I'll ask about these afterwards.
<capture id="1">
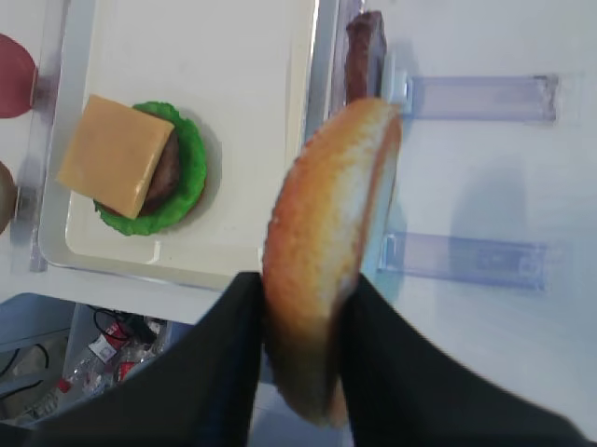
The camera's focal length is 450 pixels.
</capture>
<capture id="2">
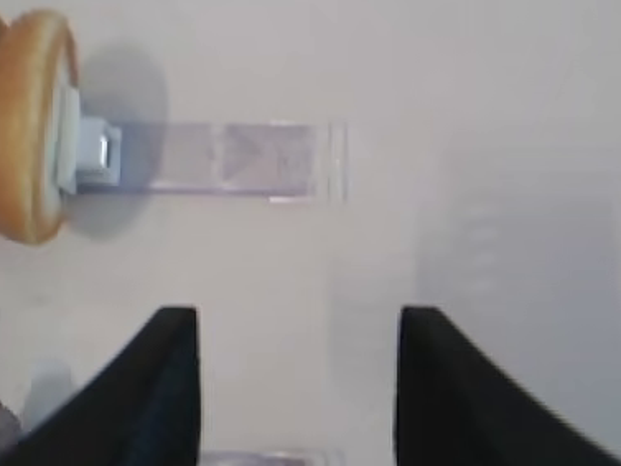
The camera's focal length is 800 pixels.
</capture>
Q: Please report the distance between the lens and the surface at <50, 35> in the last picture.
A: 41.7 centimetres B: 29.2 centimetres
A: B
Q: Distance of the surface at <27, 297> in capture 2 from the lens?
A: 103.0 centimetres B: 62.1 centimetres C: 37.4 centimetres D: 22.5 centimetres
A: C
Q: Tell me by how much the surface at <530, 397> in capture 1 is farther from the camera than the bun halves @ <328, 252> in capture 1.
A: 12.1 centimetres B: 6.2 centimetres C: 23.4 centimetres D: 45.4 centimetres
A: C
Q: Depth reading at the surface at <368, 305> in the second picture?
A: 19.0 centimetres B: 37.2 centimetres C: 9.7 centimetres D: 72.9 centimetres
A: B
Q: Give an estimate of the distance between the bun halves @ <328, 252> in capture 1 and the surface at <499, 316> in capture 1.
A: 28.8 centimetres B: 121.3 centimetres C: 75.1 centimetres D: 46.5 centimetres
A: A
